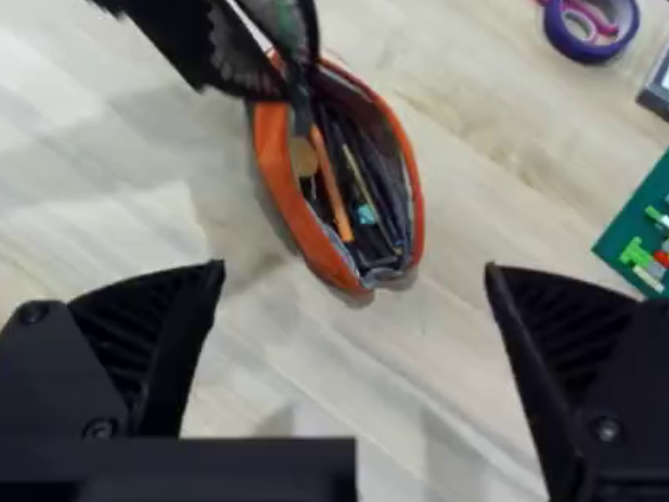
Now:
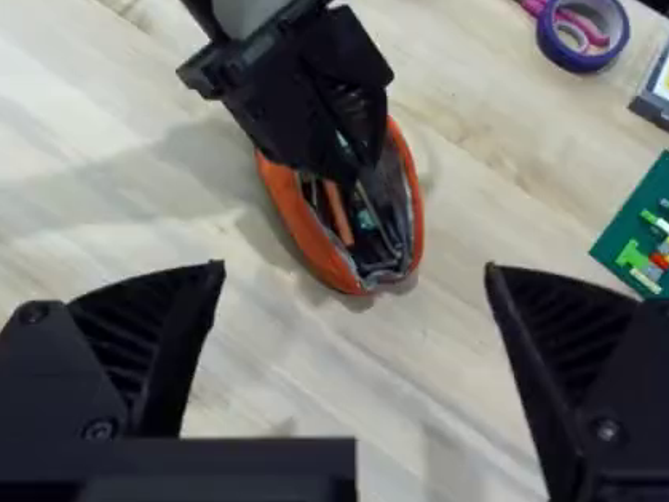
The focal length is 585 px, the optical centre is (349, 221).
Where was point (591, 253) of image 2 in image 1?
[594, 250]
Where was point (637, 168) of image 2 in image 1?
[643, 163]
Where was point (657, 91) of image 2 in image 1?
[665, 84]
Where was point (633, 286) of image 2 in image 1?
[635, 285]
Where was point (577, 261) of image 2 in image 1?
[579, 259]
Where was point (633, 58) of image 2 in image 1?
[641, 48]
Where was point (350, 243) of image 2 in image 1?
[349, 239]
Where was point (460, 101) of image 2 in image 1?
[464, 92]
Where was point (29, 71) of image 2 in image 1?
[22, 57]
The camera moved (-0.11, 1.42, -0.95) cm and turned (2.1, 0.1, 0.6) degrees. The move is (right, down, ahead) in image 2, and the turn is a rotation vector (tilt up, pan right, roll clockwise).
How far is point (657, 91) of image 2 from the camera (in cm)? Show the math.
Same point in image 1: (665, 84)
Lens distortion: small
Without the rotation = (665, 84) rotated by (-2.1, -0.1, -0.6) degrees = (660, 103)
Shift in y = 103 - 91 = 12 px
Pixels from centre = 103 - 221 = -118 px
Depth = (focal length · move down - pixels from centre · move ahead) / shift = (585 · 1.42 - (-118) · (-0.95)) / 12 = (830.7 - 112.1) / 12 = 718.6 / 12 = 59.9 cm
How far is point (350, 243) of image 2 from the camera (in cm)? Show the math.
Same point in image 1: (349, 239)
Lens distortion: small
Without the rotation = (349, 239) rotated by (-2.1, -0.1, -0.6) degrees = (348, 260)
Shift in y = 260 - 243 = 17 px
Pixels from centre = 260 - 221 = 39 px
Depth = (focal length · move down - pixels from centre · move ahead) / shift = (585 · 1.42 - 39 · (-0.95)) / 17 = (830.7 - (-37.05)) / 17 = 867.75 / 17 = 51.0 cm
